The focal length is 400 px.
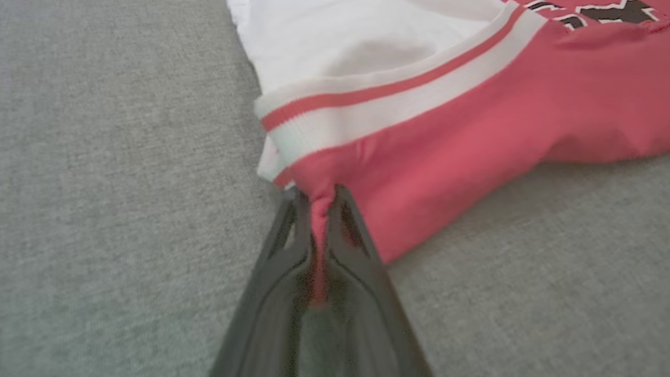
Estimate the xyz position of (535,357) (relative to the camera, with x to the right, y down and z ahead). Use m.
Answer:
(0.047, 0.040, 0.098)

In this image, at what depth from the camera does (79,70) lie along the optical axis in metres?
0.14

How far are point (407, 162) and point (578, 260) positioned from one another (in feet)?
0.18

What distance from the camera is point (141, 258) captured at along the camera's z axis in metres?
0.10

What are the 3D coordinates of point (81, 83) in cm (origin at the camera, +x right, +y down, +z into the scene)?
(-8.8, -3.6, 13.0)

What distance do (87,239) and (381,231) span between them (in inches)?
2.90

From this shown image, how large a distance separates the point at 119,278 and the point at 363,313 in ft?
0.19

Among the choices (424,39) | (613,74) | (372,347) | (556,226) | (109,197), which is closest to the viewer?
(372,347)

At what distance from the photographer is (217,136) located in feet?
0.40

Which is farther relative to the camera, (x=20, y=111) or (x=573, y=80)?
(x=573, y=80)

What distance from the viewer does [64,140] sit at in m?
0.11

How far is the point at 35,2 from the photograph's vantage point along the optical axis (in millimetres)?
169

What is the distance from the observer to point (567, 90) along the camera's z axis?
15.5 centimetres

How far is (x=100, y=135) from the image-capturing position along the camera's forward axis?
0.12 m

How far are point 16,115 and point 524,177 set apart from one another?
0.17 metres

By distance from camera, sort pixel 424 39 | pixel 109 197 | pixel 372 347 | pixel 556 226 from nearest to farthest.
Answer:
pixel 372 347 < pixel 109 197 < pixel 556 226 < pixel 424 39

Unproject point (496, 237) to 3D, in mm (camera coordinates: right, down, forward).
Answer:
(46, 14, 117)

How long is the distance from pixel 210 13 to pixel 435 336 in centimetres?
16.4

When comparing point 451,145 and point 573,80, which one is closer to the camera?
point 451,145

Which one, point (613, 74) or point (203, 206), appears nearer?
point (203, 206)

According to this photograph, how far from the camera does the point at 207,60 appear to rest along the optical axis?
149 millimetres

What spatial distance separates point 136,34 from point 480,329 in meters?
0.16

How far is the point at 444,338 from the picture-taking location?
96 millimetres
